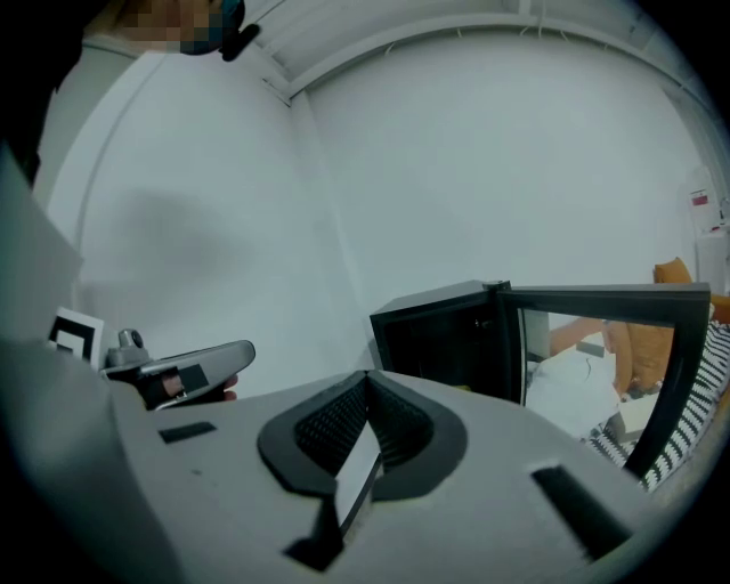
Prompt: Which has more distance from the camera: the spot at (427, 216) or the spot at (321, 240)?
Response: spot at (321, 240)

Prompt: Give me the range from the camera to the spot at (508, 187). Measure in inches. A rough figure will do. Leave out the unit.
Response: 23

Prompt: Give an estimate of the distance between the spot at (367, 348) and the spot at (508, 187). Measure in inches. A rough figure will do. Leave out the unit.
Response: 41

Prompt: How far away from the viewer does the spot at (390, 172) sit? Measure in inches. A rough figure will do. Leave out the unit.
Response: 31

Prompt: What's the spatial distance between the spot at (427, 216) and the spot at (391, 290)? Measure in inches. A rough figure will do. Leave out the unit.
Response: 15

Prompt: Is the spot at (367, 348) less than 48 inches away from where the picture was taken? Yes or no?
Response: Yes.

Prompt: Let me know the depth of the spot at (337, 318). Measure in inches. A rough figure will do. Leave out the unit.
Response: 36

Prompt: What's the depth to the spot at (391, 290)? Measure in inches. A rough figure will do. Leave out the unit.
Response: 32

